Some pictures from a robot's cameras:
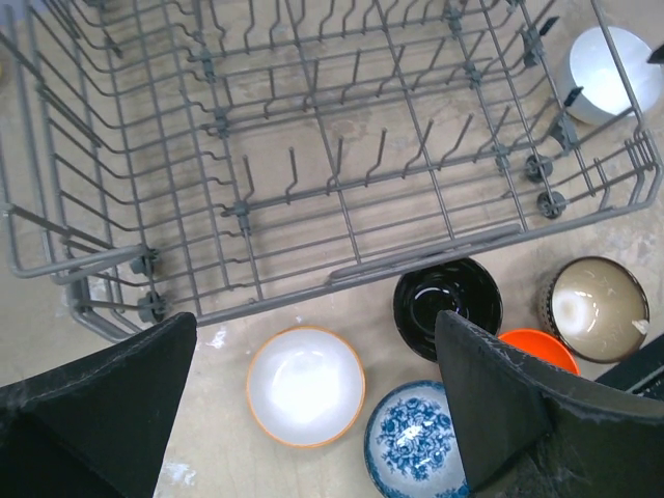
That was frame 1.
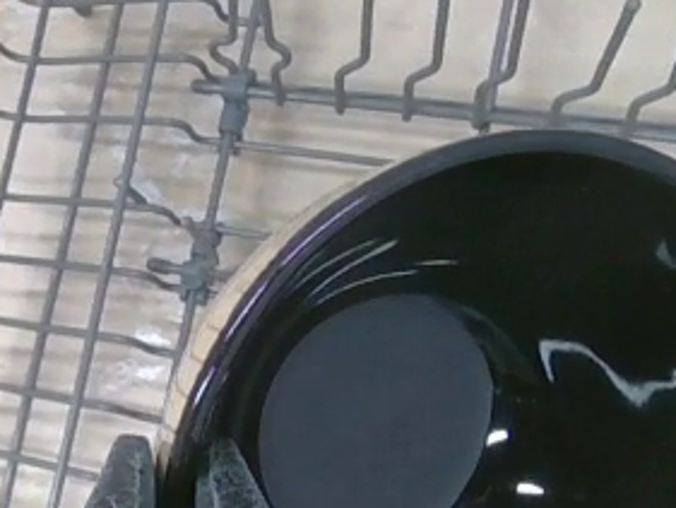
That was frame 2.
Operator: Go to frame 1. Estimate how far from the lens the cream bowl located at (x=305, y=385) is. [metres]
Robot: 0.422 m.
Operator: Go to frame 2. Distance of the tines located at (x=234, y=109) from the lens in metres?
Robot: 0.440 m.
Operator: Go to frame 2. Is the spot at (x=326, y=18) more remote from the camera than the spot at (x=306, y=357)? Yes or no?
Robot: Yes.
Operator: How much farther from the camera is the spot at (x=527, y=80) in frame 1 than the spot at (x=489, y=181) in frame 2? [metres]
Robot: 0.381 m.
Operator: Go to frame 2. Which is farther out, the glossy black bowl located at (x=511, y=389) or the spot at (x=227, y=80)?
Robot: The spot at (x=227, y=80).
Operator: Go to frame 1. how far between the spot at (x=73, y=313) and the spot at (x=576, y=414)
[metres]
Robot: 0.312 m.
